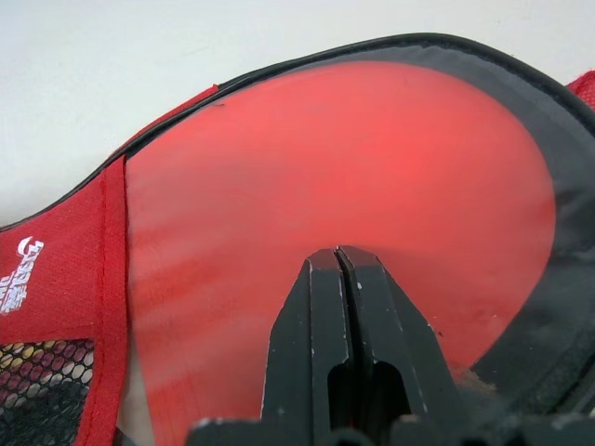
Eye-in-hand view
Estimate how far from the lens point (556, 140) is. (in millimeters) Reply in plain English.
The distance between the lens and point (556, 140) is 107 millimeters.
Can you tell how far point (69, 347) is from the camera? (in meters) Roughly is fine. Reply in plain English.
Point (69, 347) sits 0.12 meters from the camera.
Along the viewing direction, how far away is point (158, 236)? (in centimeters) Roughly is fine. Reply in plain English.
From the lens, point (158, 236) is about 14 centimeters away.
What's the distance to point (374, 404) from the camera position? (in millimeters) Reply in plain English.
Relative to the camera, point (374, 404) sits at a depth of 63 millimeters.
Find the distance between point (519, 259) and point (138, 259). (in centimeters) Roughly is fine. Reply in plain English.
The Euclidean distance from point (519, 259) to point (138, 259) measures 12 centimeters.
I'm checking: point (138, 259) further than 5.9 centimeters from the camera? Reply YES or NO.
YES
